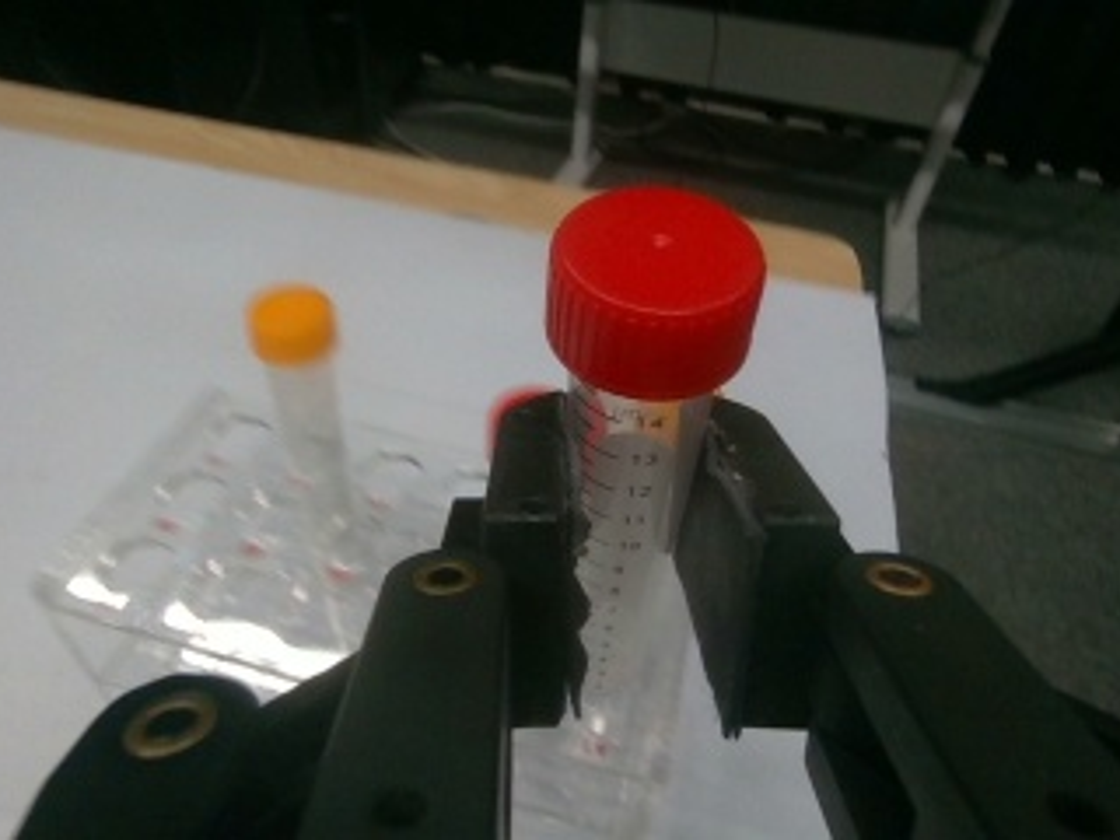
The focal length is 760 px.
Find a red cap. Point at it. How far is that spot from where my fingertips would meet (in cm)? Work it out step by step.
Where the fingertips would meet: pixel (611, 478), depth ≈ 11.2 cm
Red cap: pixel (659, 253), depth ≈ 6.7 cm
Forward = object depth - fingertip depth = 6.7 - 11.2 = -4.5 cm
Right of the fingertips ≈ 0.1 cm
Down from the fingertips ≈ -2.3 cm
Straight-line distance = √(forward² + right² + down²) = √((-4.5)² + 0.1² + (-2.3)²) = 5.1 cm
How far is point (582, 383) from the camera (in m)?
0.074
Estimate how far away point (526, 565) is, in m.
0.077
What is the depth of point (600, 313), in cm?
6.4
